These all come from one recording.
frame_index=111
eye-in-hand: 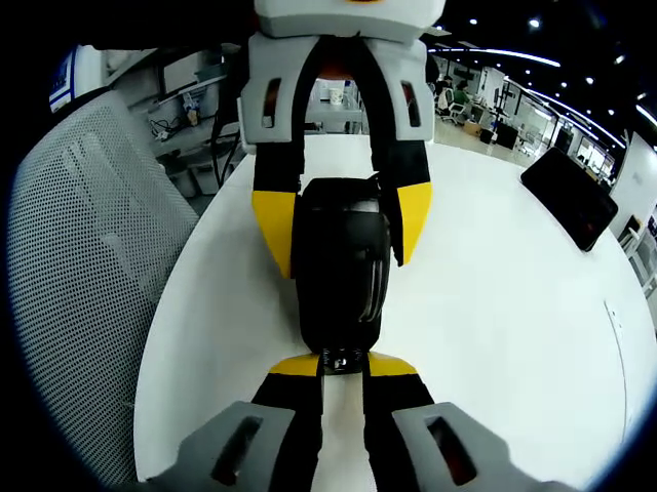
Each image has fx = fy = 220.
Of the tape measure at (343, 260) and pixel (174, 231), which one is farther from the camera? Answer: pixel (174, 231)
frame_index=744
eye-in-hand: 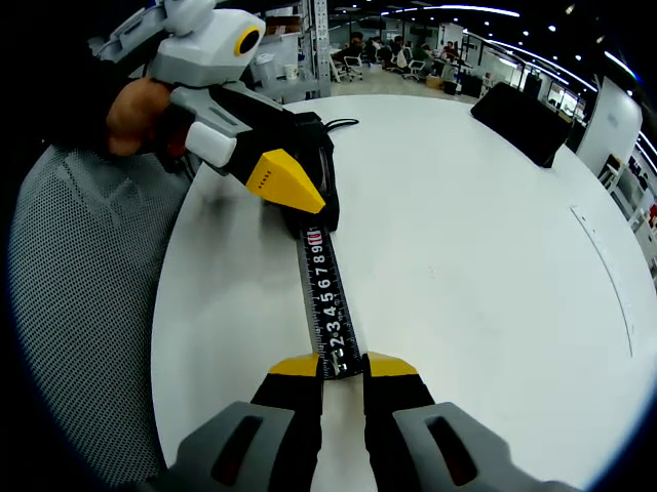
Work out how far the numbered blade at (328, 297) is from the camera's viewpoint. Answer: 129 mm
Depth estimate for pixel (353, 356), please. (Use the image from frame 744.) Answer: 112 mm
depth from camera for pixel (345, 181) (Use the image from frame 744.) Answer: 220 mm
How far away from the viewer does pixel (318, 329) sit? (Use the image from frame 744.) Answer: 119 mm
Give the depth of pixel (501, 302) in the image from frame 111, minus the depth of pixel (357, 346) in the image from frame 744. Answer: 38 mm
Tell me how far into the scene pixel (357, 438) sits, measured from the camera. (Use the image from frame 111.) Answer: 91 mm
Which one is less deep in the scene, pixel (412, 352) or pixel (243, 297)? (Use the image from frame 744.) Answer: pixel (412, 352)
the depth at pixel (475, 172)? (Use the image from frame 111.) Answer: 330 mm
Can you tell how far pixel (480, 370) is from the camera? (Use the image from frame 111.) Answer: 115 mm
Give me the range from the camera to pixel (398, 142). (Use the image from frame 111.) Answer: 96 mm
